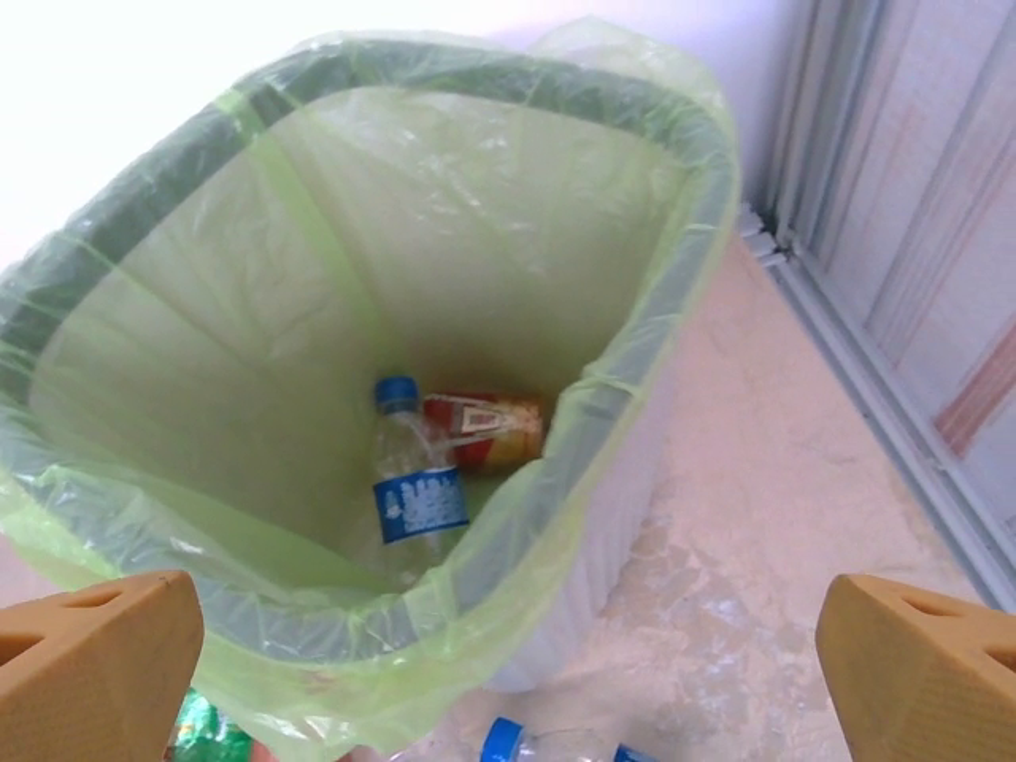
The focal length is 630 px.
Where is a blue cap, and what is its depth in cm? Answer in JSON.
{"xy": [397, 388], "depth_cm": 45.1}
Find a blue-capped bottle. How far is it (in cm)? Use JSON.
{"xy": [418, 491], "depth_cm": 41.9}
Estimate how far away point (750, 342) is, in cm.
52.7
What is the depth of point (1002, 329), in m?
0.405
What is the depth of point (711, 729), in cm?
38.0
